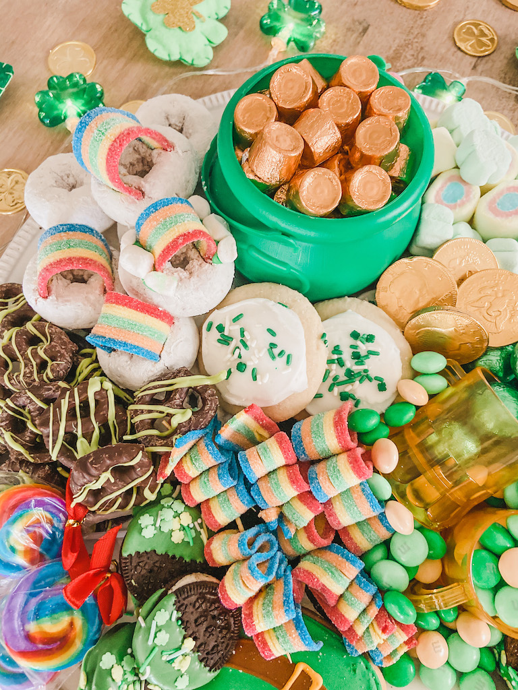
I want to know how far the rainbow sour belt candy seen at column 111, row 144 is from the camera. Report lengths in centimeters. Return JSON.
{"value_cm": 33.0}

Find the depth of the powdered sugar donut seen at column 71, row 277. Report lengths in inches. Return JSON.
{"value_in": 14.8}

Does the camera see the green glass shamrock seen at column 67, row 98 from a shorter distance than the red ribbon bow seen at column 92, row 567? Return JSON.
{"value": false}

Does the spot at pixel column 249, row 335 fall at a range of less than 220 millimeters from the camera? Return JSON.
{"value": false}

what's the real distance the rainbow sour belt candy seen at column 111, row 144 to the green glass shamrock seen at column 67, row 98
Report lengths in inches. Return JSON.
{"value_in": 6.4}

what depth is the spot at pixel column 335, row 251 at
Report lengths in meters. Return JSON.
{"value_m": 0.365}

